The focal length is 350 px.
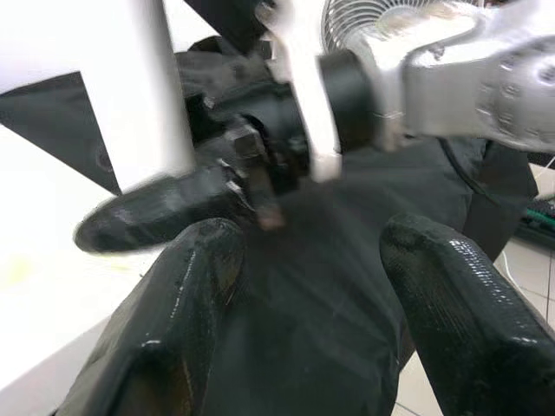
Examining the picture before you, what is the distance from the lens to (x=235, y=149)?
13.1cm

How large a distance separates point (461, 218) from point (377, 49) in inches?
7.50

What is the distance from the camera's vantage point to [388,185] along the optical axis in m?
0.289

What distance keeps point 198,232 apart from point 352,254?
0.175 metres

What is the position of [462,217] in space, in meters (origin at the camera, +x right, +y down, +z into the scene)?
(0.146, 0.008, 0.284)

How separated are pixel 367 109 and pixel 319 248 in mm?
123

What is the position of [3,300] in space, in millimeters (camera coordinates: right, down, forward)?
(-146, 49, 185)

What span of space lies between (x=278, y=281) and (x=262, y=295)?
0.050ft

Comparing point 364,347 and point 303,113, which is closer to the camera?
point 303,113

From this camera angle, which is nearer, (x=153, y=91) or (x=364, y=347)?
(x=153, y=91)

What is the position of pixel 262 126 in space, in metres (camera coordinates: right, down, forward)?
(-0.007, -0.030, 0.135)

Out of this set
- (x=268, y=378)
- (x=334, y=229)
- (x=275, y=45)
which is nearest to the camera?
(x=275, y=45)

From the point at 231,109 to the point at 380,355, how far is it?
0.152m

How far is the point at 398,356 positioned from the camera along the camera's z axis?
0.196 metres

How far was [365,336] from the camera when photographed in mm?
202

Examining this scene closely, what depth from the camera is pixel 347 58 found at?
14.6 centimetres

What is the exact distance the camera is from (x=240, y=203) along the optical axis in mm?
137

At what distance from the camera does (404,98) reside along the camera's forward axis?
0.487 ft

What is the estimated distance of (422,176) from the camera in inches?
11.77

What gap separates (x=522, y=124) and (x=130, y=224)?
0.153 metres

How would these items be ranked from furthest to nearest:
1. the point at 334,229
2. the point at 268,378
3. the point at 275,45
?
1. the point at 334,229
2. the point at 268,378
3. the point at 275,45

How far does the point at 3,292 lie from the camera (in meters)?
0.190
